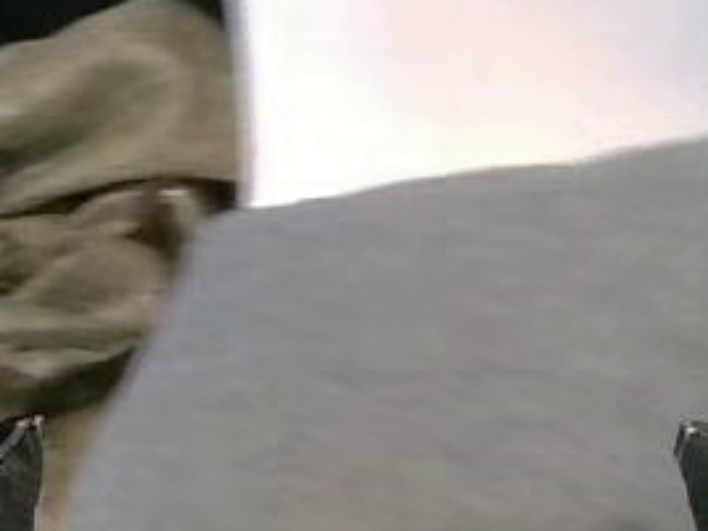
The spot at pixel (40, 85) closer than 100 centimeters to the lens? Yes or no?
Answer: Yes.
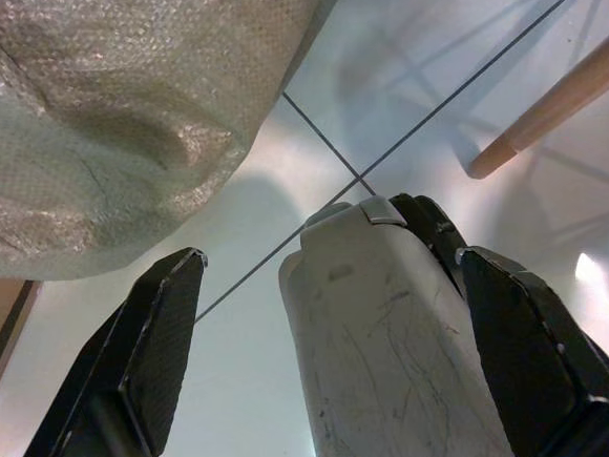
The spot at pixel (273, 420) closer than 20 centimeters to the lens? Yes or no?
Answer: No.
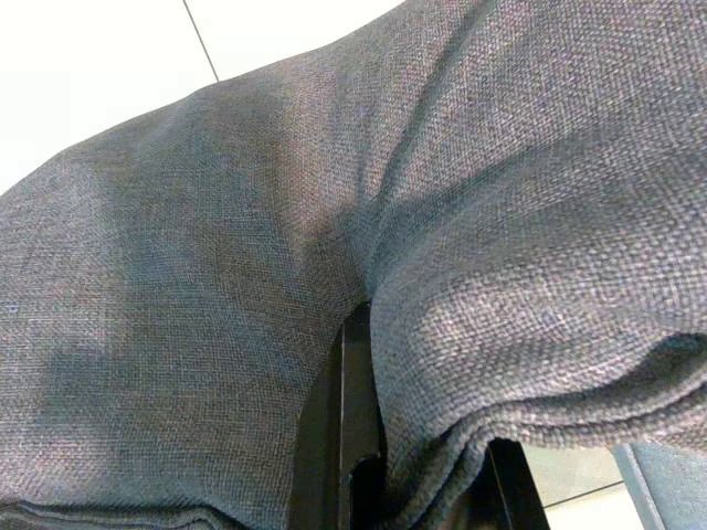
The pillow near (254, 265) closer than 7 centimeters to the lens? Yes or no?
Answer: No.
